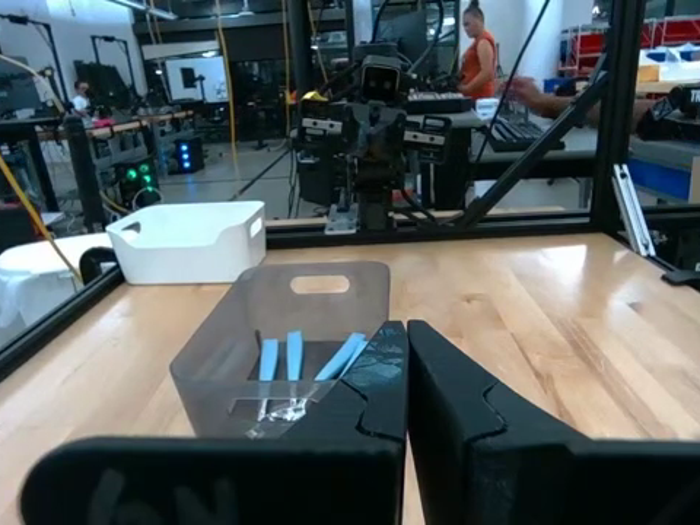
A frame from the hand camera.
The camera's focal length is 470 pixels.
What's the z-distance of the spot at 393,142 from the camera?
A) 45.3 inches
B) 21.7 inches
B)
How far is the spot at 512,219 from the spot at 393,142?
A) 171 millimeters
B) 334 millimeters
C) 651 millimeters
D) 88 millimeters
B)
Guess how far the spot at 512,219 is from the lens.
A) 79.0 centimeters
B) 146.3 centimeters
A)
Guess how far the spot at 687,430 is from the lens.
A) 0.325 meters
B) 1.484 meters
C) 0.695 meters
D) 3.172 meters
A)
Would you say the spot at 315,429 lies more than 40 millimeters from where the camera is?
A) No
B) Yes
B)
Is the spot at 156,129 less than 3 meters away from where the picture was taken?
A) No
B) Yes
A)
